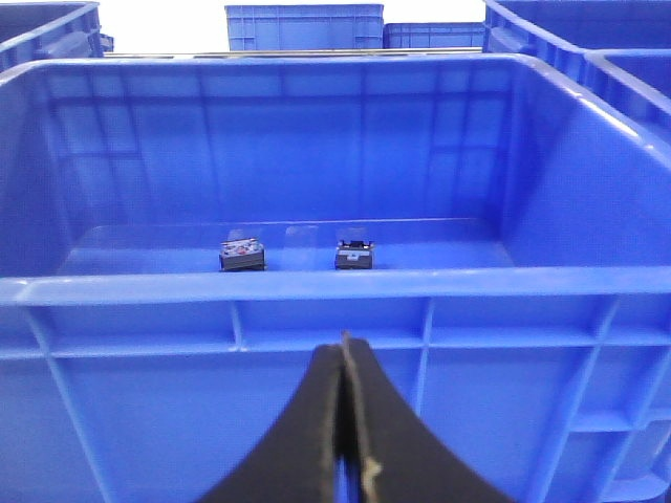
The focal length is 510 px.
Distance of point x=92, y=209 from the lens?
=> 47.3 cm from the camera.
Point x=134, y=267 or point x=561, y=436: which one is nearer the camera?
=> That would be point x=561, y=436.
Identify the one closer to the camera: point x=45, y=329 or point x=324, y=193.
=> Pretty sure it's point x=45, y=329.
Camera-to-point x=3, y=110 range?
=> It's about 36.7 cm away.
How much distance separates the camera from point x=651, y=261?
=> The camera is 25.9 cm from point x=651, y=261.
